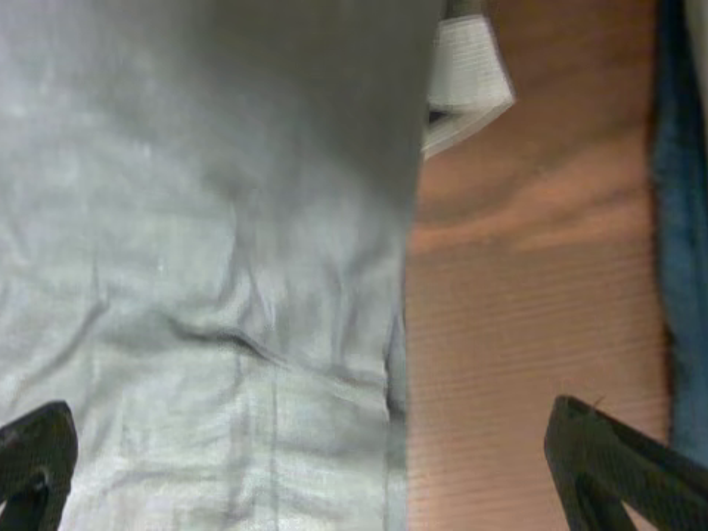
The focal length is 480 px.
Operator question: is the dark blue garment at (705, 432) on the right of the gripper? True or false?
Answer:
true
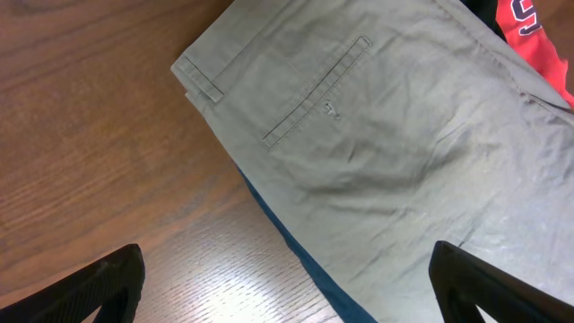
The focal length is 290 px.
Operator question: is the red garment at (517, 19) on the right of the gripper? True or false?
Answer:
true
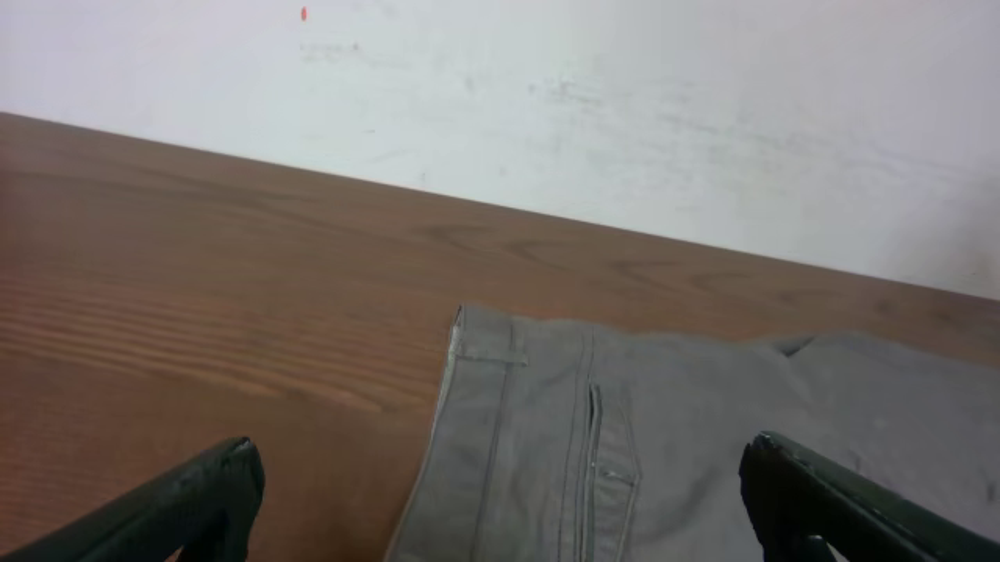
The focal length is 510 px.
Operator question: is the stitched pocket at (613, 465) on the right of the gripper? True or false?
Answer:
true
